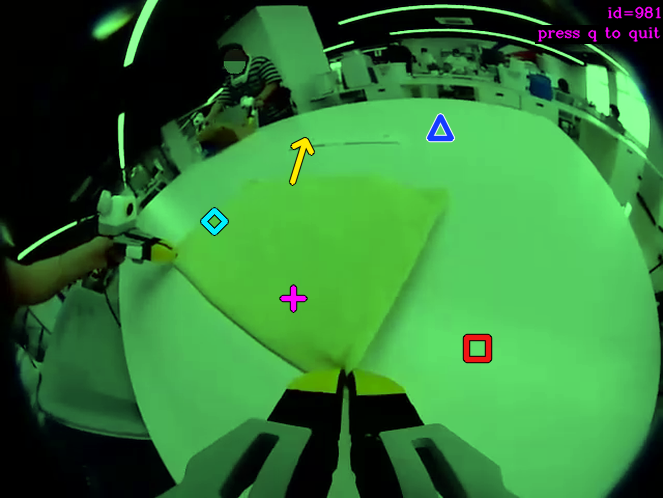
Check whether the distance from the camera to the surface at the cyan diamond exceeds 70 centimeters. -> No
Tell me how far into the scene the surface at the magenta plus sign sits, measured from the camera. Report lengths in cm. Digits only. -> 15.9
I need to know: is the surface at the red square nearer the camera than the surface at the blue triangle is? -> Yes
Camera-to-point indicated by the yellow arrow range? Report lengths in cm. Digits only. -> 51.2
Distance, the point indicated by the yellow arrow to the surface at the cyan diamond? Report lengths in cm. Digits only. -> 34.1
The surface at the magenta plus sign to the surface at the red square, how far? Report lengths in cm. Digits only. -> 12.8
